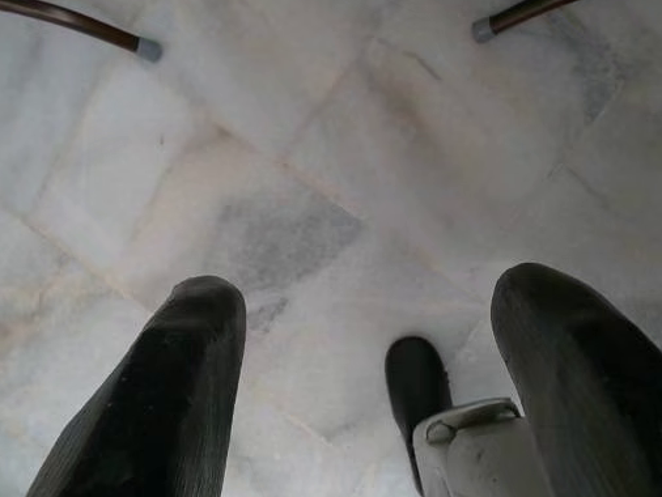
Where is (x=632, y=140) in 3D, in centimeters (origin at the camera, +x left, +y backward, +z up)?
(-35.9, -63.2, 12.8)

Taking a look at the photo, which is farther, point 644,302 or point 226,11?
point 226,11

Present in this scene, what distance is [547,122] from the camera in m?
0.64

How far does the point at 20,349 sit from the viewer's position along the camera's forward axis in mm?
697

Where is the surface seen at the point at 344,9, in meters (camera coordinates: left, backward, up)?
(-0.017, -0.683, 0.302)

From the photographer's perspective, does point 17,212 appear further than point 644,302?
Yes

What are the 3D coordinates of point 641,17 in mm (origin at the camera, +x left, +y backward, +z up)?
(-374, -642, 278)

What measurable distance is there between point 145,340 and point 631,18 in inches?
29.37

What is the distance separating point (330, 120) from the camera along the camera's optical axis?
0.67 m

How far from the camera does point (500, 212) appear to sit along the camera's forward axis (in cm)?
64.0

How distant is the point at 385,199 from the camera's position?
656 millimetres

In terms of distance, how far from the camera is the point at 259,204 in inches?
26.48

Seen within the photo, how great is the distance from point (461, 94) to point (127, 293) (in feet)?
1.60

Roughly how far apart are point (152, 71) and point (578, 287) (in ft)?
2.34

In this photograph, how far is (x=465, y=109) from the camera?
0.66 m

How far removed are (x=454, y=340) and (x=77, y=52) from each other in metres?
0.62

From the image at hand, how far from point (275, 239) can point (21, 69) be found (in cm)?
42.5

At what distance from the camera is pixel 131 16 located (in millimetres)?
715

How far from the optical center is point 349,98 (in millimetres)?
672

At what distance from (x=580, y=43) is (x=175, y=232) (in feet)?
1.81
